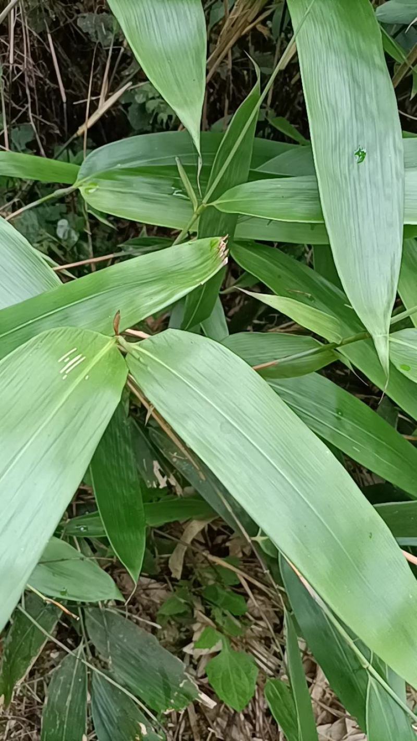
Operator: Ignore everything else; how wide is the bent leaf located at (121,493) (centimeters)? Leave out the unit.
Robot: 4.0
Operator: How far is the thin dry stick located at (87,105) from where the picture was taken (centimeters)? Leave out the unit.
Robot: 65.0
